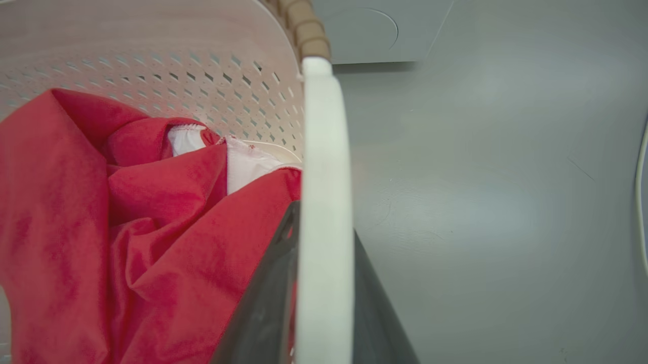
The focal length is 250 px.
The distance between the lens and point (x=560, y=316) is 0.30 m.
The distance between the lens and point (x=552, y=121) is 0.34 m.
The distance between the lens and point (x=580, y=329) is 0.30 m.
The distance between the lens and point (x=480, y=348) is 0.30 m.
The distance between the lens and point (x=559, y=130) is 0.33 m.
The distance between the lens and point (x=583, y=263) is 0.31 m.
